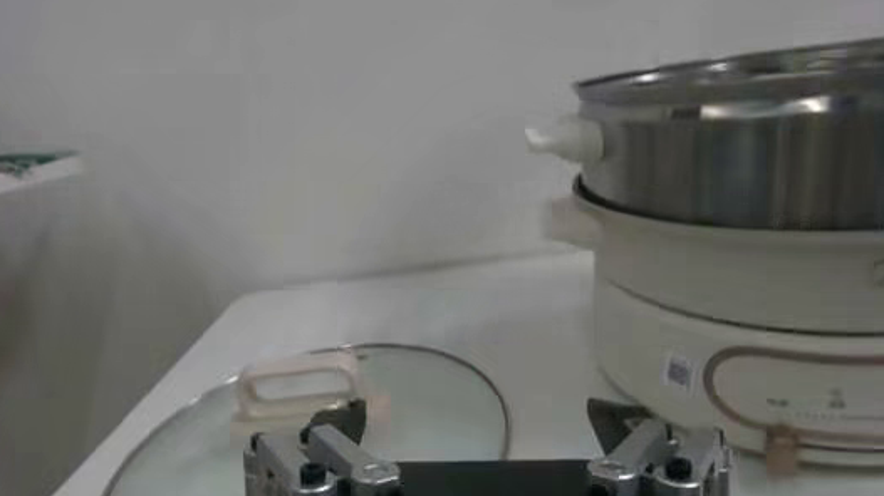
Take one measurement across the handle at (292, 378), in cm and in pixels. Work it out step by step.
Actual size ~ 4.4 cm
Edges: (288, 357), (300, 416)
Size in pixels = sqrt((300 - 288)**2 + (416 - 357)**2) = 60 px
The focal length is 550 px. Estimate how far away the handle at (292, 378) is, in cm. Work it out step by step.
Depth = focal length * actual size / size in pixels = 550 * 4.4 / 60 = 40.3 cm
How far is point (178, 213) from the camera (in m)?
0.707
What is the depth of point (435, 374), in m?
0.472
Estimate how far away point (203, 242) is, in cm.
72.0
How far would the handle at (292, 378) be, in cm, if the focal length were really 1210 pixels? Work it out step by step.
Depth = focal length * actual size / size in pixels = 1210 * 4.4 / 60 = 88.7 cm
